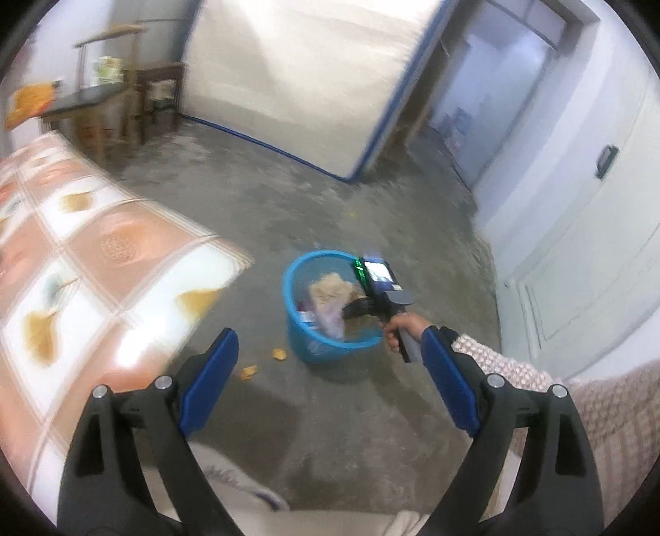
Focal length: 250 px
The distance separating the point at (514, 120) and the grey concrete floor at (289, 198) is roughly 211.9 centimeters.
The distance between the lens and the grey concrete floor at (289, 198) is 105.5 centimeters.
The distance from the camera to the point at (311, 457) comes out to 45.0 centimeters.
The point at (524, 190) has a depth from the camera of 121.0 centimeters.
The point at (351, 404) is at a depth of 57.2 centimeters.
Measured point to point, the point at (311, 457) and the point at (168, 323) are 52.4 centimeters apart.
